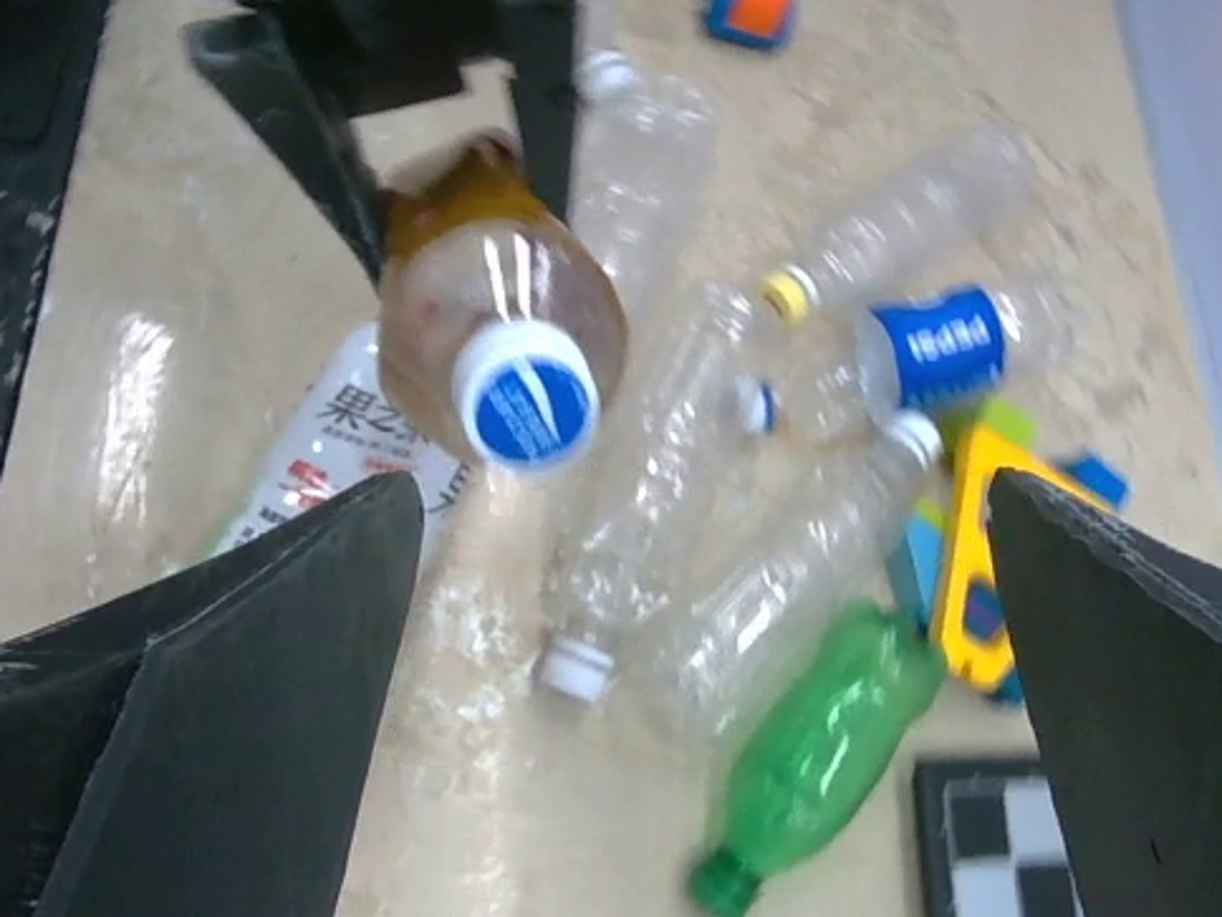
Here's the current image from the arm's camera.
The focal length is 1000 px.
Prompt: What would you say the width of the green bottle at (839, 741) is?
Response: Just about 5.8 centimeters.

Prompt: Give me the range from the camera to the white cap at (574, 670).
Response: Looks like 45.1 centimeters.

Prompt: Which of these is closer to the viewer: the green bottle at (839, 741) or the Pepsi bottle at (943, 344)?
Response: The green bottle, it seems.

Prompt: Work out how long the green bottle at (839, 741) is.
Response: Estimated 16.4 centimeters.

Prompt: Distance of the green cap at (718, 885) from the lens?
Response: 44.1 centimeters from the camera.

